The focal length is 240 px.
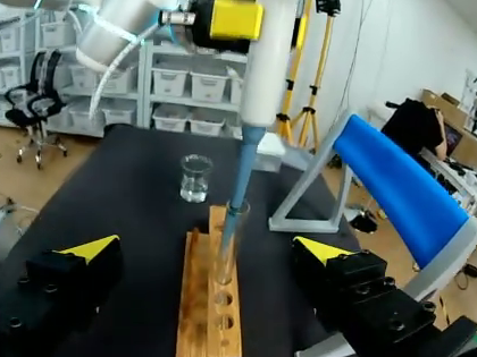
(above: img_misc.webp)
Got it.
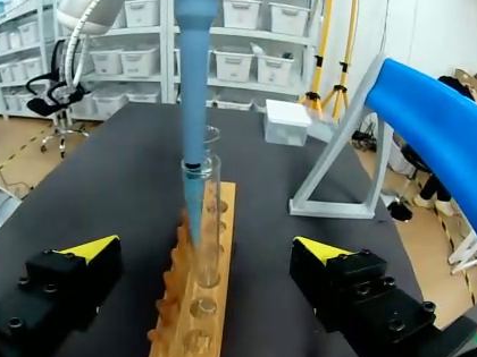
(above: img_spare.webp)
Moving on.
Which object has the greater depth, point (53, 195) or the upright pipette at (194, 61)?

Point (53, 195)

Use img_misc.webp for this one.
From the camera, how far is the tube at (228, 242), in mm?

Roughly 226 mm

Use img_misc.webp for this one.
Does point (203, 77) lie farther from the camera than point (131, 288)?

Yes

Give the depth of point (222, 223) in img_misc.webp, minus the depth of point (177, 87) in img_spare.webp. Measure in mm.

-1564 mm

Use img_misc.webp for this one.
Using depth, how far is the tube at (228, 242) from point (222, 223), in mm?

Roughly 132 mm

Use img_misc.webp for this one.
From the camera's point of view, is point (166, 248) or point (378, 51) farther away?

Point (378, 51)

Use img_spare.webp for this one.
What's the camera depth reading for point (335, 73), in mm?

Roughly 2073 mm

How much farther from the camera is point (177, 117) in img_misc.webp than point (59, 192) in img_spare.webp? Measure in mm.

1710 mm

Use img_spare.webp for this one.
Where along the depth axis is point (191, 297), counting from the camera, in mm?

Roughly 179 mm

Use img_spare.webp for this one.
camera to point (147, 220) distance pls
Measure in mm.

Roughly 343 mm

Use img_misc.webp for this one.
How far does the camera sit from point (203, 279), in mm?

Roughly 341 mm

